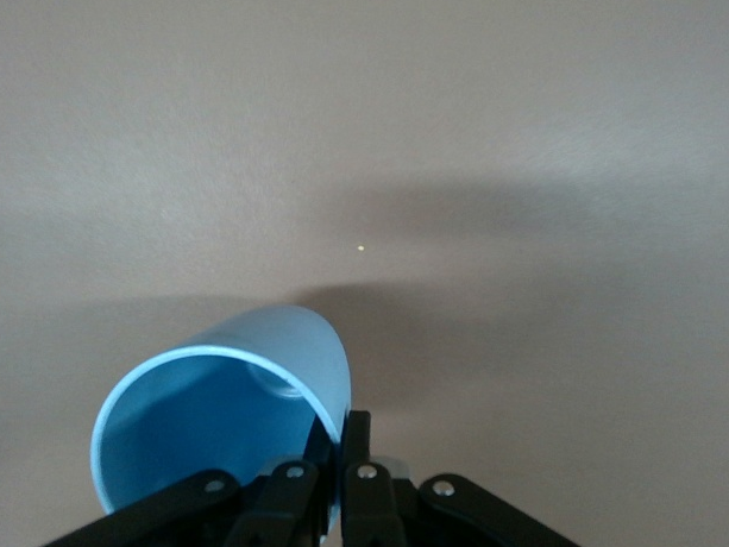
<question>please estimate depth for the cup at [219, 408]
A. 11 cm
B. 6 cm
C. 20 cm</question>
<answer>C</answer>
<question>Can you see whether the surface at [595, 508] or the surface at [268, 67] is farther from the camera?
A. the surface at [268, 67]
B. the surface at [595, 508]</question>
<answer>B</answer>
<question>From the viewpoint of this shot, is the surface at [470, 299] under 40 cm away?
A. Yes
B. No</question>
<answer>A</answer>
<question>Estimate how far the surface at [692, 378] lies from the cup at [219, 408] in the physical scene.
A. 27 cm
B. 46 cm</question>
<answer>A</answer>
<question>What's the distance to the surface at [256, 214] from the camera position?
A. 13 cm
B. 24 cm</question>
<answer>B</answer>
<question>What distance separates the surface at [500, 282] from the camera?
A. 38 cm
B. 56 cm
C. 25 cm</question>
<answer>C</answer>
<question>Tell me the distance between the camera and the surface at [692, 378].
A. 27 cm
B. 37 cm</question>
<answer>A</answer>
